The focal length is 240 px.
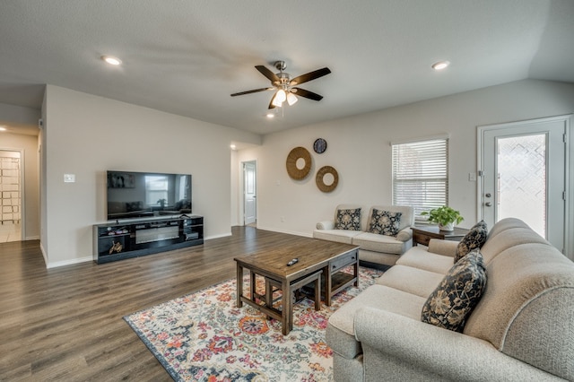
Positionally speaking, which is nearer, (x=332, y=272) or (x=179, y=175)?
(x=332, y=272)

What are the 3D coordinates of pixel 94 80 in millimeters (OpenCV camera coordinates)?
(-2688, -1548, 3359)

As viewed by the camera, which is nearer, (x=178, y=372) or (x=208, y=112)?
(x=178, y=372)

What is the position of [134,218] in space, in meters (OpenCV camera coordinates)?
(-2.73, 0.49, 4.30)

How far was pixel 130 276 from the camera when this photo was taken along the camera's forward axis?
10.7 ft

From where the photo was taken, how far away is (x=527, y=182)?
3373mm

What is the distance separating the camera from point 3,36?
2336 mm

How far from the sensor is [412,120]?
14.1ft

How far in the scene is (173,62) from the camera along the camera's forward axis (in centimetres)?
287

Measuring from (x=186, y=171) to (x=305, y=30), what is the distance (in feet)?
12.7

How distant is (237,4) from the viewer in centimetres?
196

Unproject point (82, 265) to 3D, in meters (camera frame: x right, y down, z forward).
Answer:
(-3.14, 1.15, 3.69)

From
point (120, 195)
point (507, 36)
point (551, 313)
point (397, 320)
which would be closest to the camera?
point (551, 313)

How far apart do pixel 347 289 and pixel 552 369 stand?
2.16 metres

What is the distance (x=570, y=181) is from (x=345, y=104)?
3.22 metres

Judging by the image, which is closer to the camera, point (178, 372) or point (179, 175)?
point (178, 372)

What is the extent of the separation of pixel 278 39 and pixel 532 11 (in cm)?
216

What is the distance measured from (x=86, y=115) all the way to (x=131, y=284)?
9.46 ft

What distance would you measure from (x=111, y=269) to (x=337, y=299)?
128 inches

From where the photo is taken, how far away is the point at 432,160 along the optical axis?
4.17 m

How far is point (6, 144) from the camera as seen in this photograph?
5309 mm

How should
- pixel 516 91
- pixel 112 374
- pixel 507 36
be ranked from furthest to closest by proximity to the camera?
1. pixel 516 91
2. pixel 507 36
3. pixel 112 374

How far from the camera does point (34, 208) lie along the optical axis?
18.1 ft
